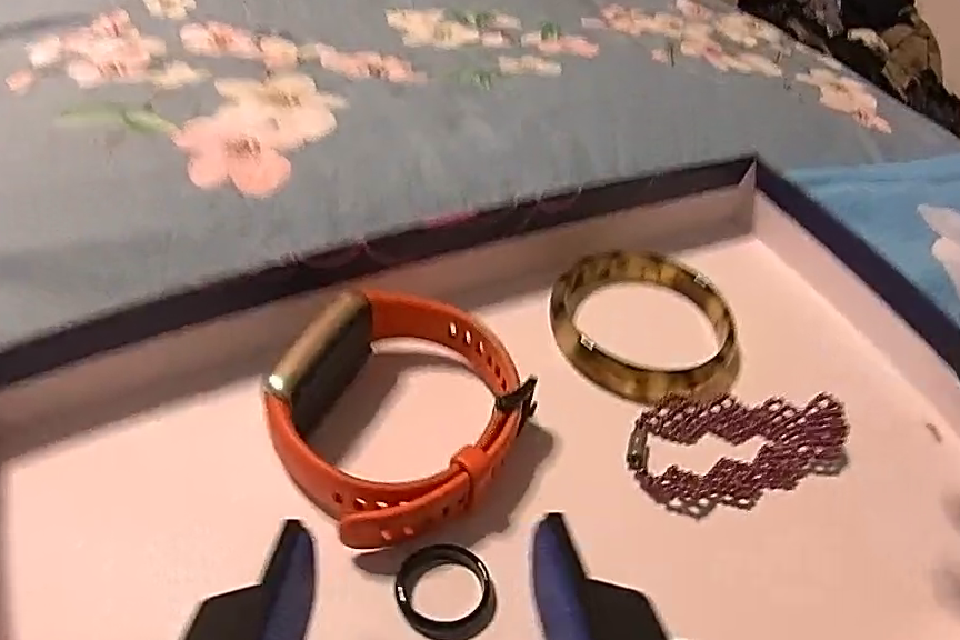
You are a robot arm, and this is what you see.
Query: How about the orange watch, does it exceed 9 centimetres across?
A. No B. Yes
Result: A.
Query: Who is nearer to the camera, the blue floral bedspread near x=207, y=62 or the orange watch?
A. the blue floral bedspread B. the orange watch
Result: B.
